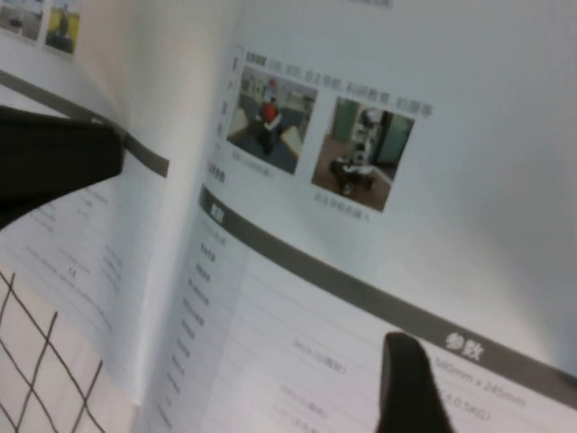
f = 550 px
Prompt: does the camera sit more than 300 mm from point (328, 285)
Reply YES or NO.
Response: NO

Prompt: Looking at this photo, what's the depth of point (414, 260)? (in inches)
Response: About 6.0 in

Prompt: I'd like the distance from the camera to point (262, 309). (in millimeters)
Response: About 185 mm

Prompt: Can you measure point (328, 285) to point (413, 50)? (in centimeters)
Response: About 7.2 cm

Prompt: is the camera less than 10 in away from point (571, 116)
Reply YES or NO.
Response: YES

